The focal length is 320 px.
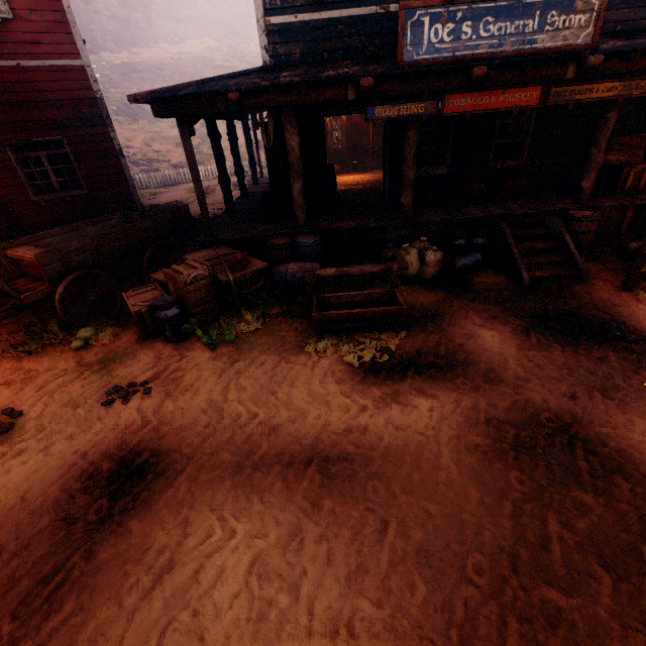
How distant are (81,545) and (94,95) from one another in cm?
1149

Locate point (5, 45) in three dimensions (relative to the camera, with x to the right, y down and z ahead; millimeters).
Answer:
(-7955, -6943, 8094)

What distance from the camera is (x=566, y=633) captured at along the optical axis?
2.23m

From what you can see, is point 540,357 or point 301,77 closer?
point 540,357

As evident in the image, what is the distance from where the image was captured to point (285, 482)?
3.34 metres

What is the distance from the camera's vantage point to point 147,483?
3463mm

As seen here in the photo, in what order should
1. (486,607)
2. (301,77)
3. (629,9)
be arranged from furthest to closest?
(629,9) → (301,77) → (486,607)

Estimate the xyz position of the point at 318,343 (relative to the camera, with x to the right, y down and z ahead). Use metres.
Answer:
(-0.07, 0.33, 5.20)

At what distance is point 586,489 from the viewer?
305cm

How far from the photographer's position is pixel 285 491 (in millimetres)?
3264

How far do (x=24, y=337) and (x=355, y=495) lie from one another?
6857 mm

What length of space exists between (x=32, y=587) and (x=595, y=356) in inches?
268

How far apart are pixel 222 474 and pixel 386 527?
176cm

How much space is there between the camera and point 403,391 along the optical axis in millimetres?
4297

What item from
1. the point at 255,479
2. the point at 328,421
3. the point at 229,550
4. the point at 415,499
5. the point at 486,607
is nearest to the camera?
the point at 486,607

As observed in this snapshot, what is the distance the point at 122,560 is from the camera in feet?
9.36

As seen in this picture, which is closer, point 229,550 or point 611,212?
point 229,550

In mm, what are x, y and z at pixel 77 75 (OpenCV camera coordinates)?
(-6801, -6857, 8938)

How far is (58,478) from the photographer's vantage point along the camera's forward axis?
11.8 ft

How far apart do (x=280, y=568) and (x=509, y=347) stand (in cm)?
418

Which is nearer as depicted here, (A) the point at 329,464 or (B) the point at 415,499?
(B) the point at 415,499

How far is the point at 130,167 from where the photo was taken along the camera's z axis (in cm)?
2603

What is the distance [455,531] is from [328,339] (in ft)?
10.2
